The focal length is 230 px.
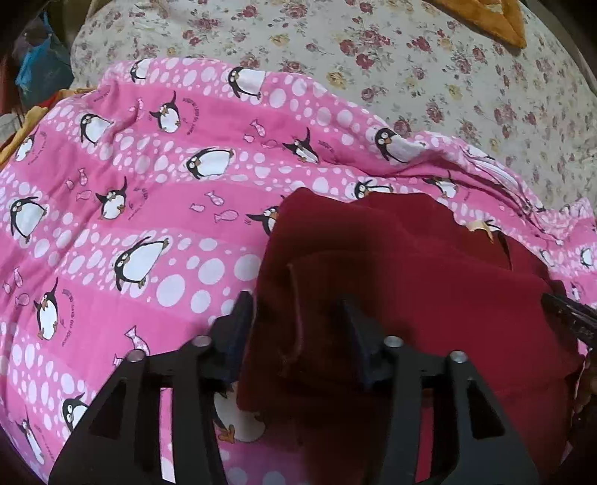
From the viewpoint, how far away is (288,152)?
0.260 meters

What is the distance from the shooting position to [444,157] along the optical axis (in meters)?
0.207

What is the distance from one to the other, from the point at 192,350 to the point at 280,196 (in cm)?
16.8

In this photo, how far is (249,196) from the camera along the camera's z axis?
0.684ft

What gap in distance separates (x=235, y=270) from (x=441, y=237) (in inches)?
7.07

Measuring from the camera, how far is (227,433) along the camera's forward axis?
86 millimetres

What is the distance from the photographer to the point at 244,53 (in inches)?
9.04

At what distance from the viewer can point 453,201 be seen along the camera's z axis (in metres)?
0.234

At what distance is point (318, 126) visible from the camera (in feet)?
0.774

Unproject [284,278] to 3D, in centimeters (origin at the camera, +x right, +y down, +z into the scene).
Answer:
(-0.6, 1.8, 12.2)

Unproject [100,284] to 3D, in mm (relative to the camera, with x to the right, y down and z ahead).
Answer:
(-153, 31, 131)

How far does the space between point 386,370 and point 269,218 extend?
15.1 centimetres

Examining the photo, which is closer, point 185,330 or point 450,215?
point 185,330

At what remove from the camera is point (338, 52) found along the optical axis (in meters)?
0.215

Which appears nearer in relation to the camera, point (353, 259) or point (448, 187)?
point (353, 259)

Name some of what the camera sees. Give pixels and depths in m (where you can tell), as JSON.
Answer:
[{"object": "floral bedspread", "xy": [410, 56]}, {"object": "dark red garment", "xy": [428, 283]}, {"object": "orange cushion", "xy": [496, 14]}, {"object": "pink penguin blanket", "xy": [130, 208], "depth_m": 0.190}]

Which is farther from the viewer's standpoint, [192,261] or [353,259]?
[192,261]

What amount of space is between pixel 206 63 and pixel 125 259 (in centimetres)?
26.0
